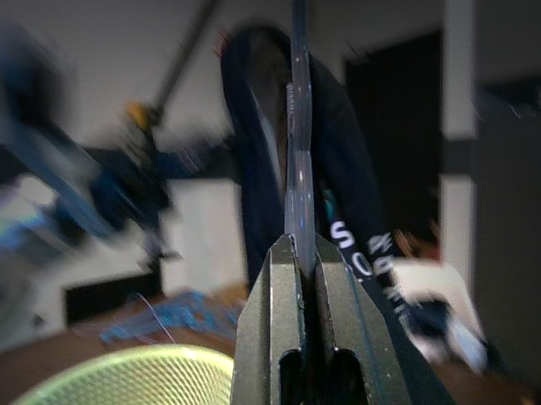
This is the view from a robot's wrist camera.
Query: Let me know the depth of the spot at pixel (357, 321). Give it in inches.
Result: approximately 2.7 inches
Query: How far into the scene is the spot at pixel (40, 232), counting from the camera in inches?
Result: approximately 8.9 inches
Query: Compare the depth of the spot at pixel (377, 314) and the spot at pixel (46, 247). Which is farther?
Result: the spot at pixel (46, 247)
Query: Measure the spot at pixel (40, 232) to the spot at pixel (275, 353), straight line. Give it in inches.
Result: approximately 8.8 inches
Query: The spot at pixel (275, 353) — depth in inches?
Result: approximately 2.4 inches
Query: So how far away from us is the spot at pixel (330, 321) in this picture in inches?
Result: approximately 2.7 inches
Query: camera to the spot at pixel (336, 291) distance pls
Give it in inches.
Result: approximately 2.9 inches
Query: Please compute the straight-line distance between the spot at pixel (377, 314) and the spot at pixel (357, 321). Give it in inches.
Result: approximately 0.2 inches
